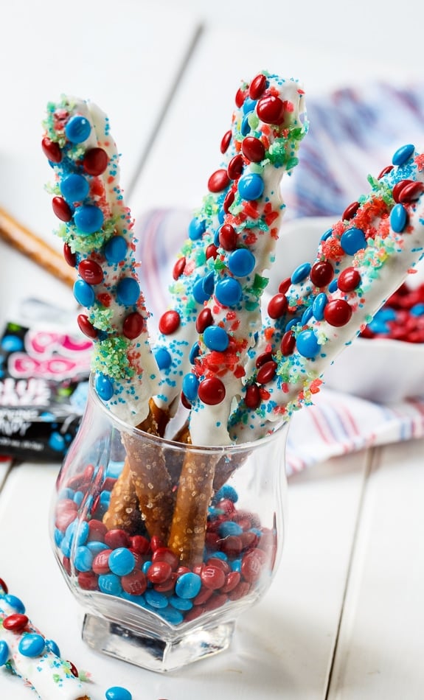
What distance is the candy coated stick near <102, 253> from the camera at? Roughly is fine. Reply in plain English.
0.47 m or so.
Please work out how wide the candy coated stick near <102, 253> is. Roughly is fine. Reply in plain English.
Probably around 0.02 m.
The glass cup foot — how long is it? Roughly is fine. Reply in plain English.
Best guess, 0.05 m.
The glass cup foot is how far from the camera? Roughly is fine. Reply in plain English.
Approximately 0.55 m.
Give me the longest visible dimension of the glass cup rim. Roughly is fine. Reply in plain English.
That's around 0.06 m.
